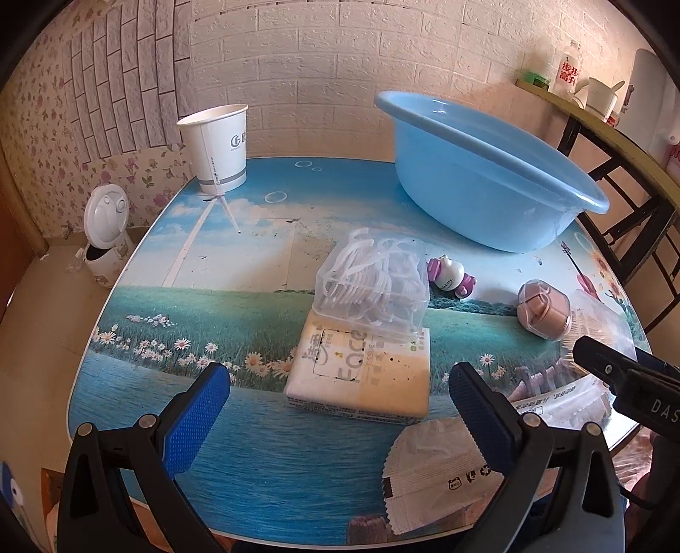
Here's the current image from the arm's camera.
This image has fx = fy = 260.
<question>From where this photo was taken, how far away is pixel column 254, row 146 (millimeters)?</question>
<answer>667</answer>
<question>Which object, pixel column 168, row 112 or pixel column 211, row 388, has more distance to the camera?</question>
<answer>pixel column 168, row 112</answer>
<question>Camera distance of pixel column 477, row 437 (millimeters)?</question>
<answer>73</answer>
